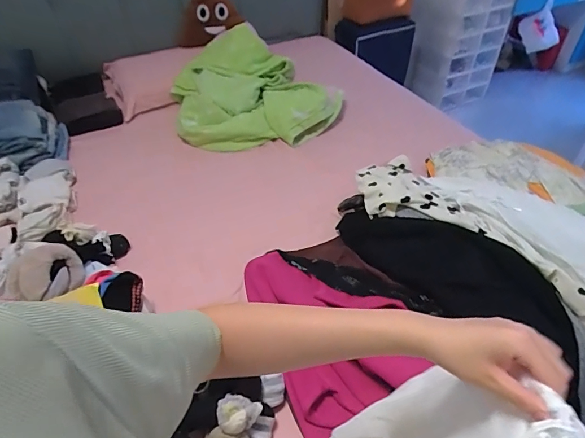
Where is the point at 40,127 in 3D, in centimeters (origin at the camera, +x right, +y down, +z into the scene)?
(-93.6, -33.9, 146.7)

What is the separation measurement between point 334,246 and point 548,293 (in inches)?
20.10

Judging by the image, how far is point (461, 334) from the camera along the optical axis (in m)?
0.34

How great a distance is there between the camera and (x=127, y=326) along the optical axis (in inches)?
11.26

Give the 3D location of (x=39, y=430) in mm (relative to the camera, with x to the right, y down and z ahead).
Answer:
(-120, 101, 188)

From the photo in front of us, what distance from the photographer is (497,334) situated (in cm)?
32.6

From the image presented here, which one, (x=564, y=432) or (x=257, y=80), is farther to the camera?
(x=257, y=80)

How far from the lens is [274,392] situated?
78.7 cm

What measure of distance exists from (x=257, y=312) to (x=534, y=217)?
86.7 cm

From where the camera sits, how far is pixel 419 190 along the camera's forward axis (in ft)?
3.56

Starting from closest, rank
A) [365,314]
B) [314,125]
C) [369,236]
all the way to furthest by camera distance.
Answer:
[365,314], [369,236], [314,125]

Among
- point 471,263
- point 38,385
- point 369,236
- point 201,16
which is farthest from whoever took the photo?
point 201,16

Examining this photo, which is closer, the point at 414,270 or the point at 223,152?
the point at 414,270

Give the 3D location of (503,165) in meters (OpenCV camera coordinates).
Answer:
(0.611, -0.156, 1.142)

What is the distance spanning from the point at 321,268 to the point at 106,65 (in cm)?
181.1

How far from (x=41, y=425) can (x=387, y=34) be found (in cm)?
249.3

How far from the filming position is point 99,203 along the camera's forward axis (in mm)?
1507

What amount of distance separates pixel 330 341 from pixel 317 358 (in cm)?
2.2

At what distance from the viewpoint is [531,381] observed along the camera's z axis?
0.31 meters

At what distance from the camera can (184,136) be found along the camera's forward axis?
155.6 centimetres

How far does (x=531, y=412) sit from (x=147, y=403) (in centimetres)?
27.9

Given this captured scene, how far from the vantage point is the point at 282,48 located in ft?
7.25
